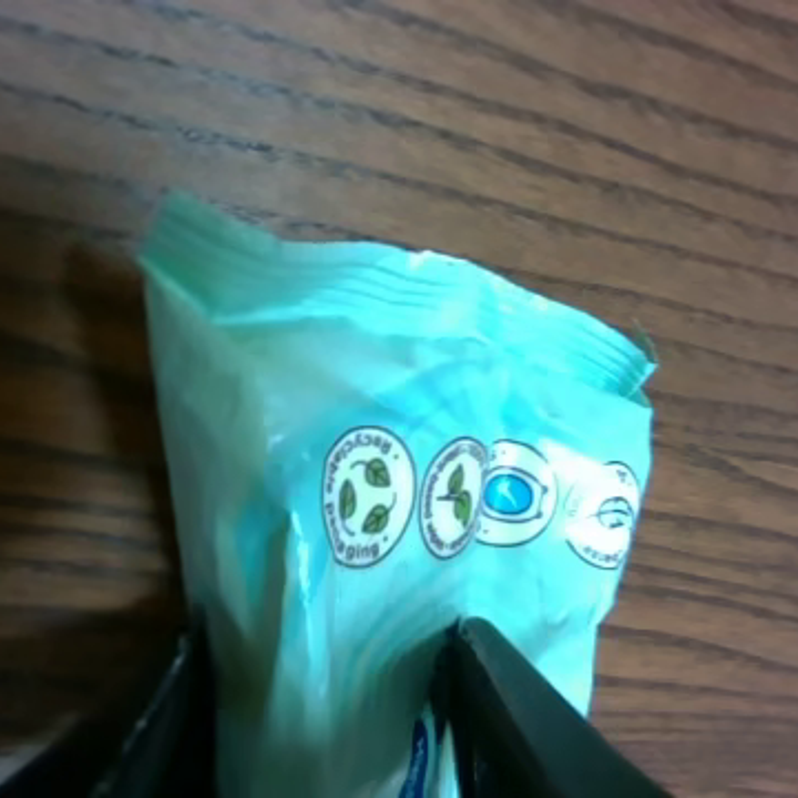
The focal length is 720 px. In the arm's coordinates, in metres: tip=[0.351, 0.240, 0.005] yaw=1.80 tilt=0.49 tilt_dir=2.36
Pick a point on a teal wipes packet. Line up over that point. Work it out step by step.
Teal wipes packet: at (406, 408)
Going straight down, the gripper lands at: (326, 659)
Offset right in the image ≈ 0.008 m
Offset up in the image ≈ 0.034 m
Image right, in the arm's axes = (cos(yaw), sin(yaw)) = (cos(1.80), sin(1.80)) = (-0.227, 0.974)
Image up, in the arm's axes = (-sin(yaw), cos(yaw)) = (-0.974, -0.227)
Move = offset right × image right + offset up × image up = 0.008 × (-0.227, 0.974) + 0.034 × (-0.974, -0.227) = (-0.035, 0.000) m
New position = tip + move = (0.351, 0.240) + (-0.035, 0.000) = (0.316, 0.240) m
Length of the move = √((-0.035)² + 0.000²) = 0.035 m
Lined up before moving (within 0.02 m)? 0.035 ≥ 0.02, so no
